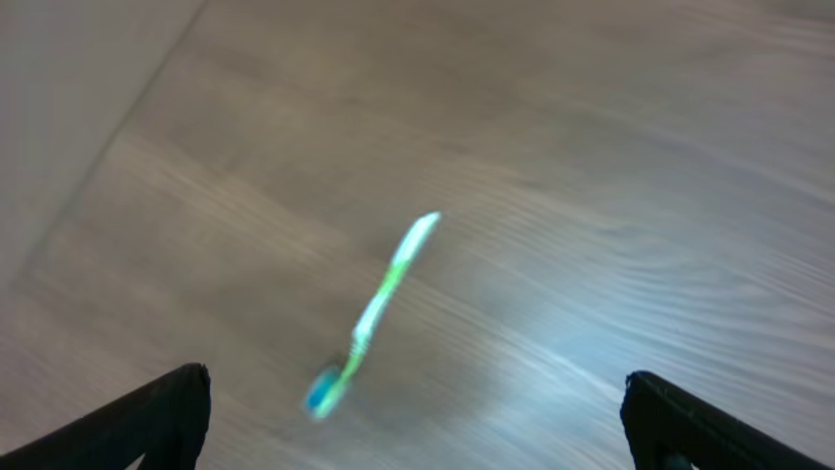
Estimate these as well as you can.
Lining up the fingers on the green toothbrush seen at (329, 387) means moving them 74 millimetres to the left and 196 millimetres down.
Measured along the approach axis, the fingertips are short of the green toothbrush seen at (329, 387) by 190 millimetres.
